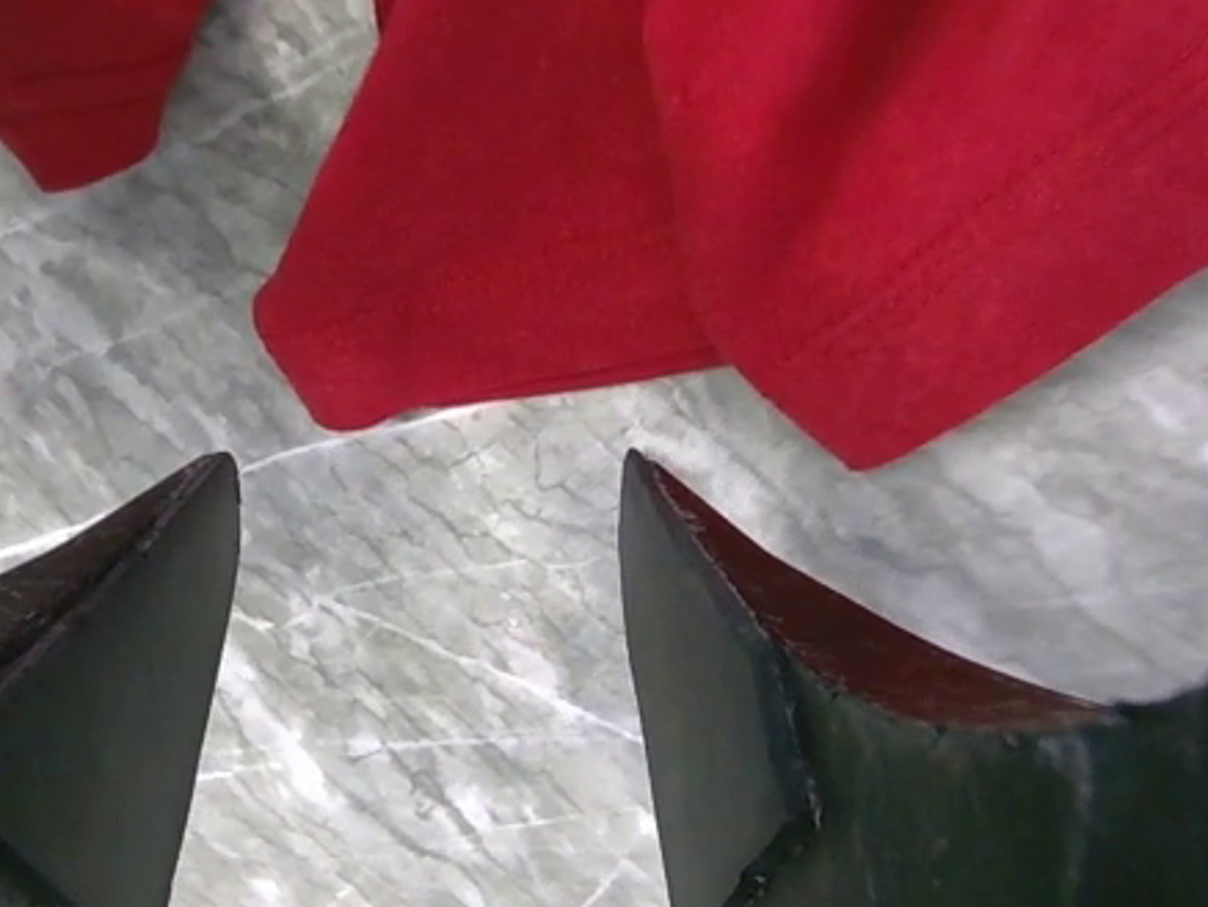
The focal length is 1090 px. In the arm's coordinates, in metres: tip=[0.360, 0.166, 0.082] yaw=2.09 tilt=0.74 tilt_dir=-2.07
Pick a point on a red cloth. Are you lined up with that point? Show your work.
Red cloth: pixel (842, 42)
Spot straight below the gripper: (585, 367)
Gap right in the image ~ 0.043 m
Gap up in the image ~ 0.059 m
Image right, in the arm's axes = (cos(yaw), sin(yaw)) = (cos(2.09), sin(2.09)) = (-0.496, 0.868)
Image up, in the arm's axes = (-sin(yaw), cos(yaw)) = (-0.868, -0.496)
Move = gap right * image right + gap up * image up = 0.043 * (-0.496, 0.868) + 0.059 * (-0.868, -0.496) = (-0.073, 0.008) m
New position = tip + move = (0.360, 0.166) + (-0.073, 0.008) = (0.287, 0.174) m
Distance to move = sqrt((-0.073)**2 + 0.008**2) = 0.073 m
Lined up (within 0.02 m)? 0.073 >= 0.02, so no
